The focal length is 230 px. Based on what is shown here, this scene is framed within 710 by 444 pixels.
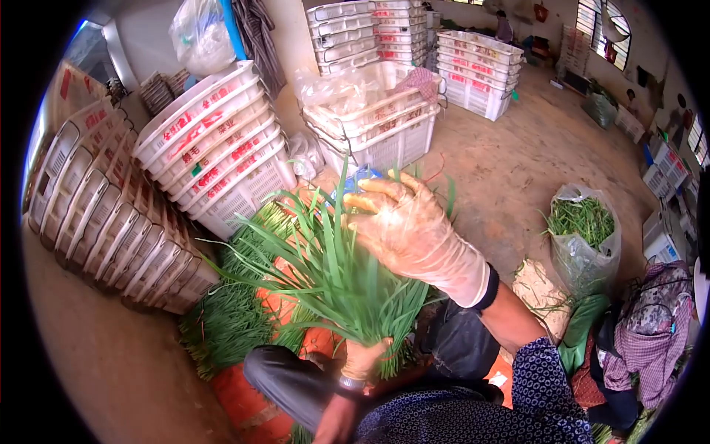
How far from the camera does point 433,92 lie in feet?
3.027

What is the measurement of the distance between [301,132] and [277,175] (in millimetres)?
316

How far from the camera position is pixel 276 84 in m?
0.962

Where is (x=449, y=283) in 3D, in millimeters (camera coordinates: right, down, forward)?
(93, 72, 248)

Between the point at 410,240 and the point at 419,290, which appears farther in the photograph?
the point at 419,290

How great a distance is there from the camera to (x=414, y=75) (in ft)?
3.303

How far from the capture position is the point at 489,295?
0.246 meters

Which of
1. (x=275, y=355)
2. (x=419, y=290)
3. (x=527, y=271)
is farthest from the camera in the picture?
(x=527, y=271)

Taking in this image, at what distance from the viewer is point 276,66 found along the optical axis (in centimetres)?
89.6

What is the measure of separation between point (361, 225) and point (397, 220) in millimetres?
41

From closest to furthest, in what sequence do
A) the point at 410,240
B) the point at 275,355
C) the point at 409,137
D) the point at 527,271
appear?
the point at 410,240 → the point at 275,355 → the point at 527,271 → the point at 409,137

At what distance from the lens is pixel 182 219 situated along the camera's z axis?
2.613 feet

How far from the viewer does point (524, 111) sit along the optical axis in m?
1.660

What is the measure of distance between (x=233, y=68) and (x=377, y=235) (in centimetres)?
120.7

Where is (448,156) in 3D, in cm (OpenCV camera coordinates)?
(50.5, -42.0, 135.5)

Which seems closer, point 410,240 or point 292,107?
point 410,240

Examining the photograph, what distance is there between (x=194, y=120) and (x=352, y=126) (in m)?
0.668

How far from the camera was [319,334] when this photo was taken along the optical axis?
854mm

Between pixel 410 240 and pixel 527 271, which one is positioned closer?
pixel 410 240

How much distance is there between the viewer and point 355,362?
41.2cm

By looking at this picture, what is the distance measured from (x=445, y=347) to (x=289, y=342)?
593mm

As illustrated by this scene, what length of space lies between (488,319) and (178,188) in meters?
1.126

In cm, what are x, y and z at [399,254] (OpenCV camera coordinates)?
(3.2, 3.6, 24.5)
